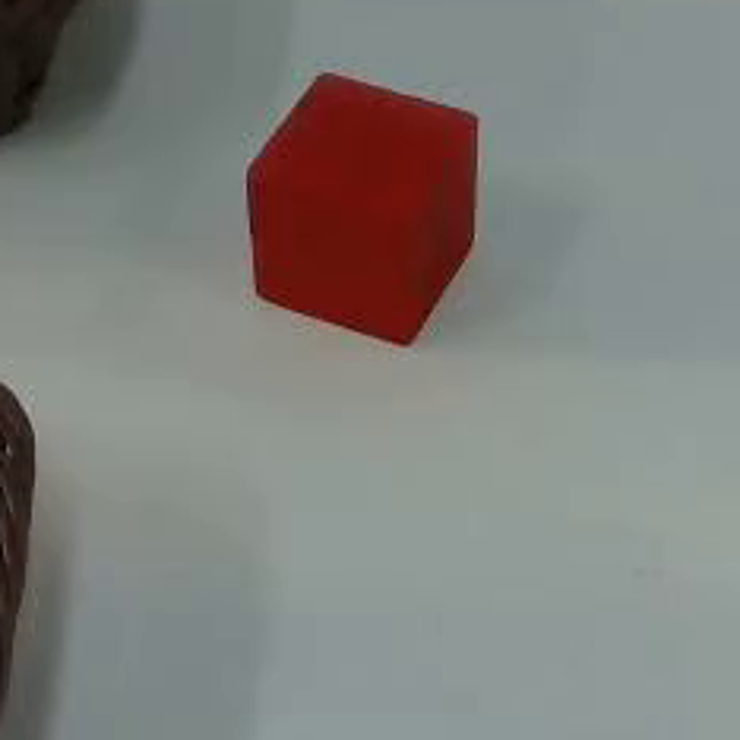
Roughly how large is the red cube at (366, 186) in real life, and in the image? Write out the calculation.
Real span ≈ 6.6 cm
Edge pixels: (329, 321), (393, 92)
Span in pixels = sqrt((393 - 329)^2 + (321 - 92)^2) = 238 px
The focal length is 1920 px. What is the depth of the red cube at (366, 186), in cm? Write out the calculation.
Depth = focal length * real span / span in pixels = 1920 * 6.6 / 238 = 53.2 cm
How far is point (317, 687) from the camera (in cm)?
46.7
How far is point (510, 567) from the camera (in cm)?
48.9
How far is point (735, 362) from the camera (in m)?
0.532
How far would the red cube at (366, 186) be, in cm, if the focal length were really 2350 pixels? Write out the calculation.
Depth = focal length * real span / span in pixels = 2350 * 6.6 / 238 = 65.2 cm
